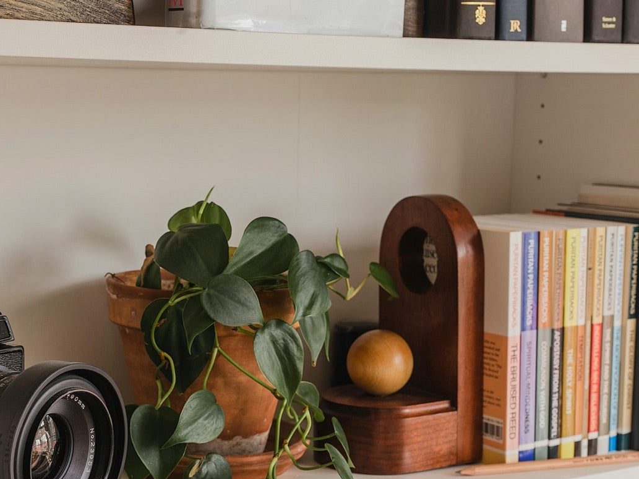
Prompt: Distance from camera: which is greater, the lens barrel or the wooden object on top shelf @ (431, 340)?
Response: The wooden object on top shelf sits farther back.

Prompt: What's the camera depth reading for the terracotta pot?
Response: Maybe 102.0 centimetres.

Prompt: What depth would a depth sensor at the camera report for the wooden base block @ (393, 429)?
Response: Roughly 108.5 centimetres from the viewpoint.

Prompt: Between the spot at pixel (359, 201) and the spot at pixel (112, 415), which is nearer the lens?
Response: The spot at pixel (112, 415) is nearer the lens.

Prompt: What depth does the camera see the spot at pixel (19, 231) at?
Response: Estimated at 109.4 centimetres.

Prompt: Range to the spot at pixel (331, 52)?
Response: It's roughly 98.6 centimetres from the lens.

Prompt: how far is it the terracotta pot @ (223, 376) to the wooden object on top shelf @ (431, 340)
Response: They're about 18.5 centimetres apart.

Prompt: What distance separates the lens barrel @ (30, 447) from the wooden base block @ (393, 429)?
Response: approx 29.5 centimetres

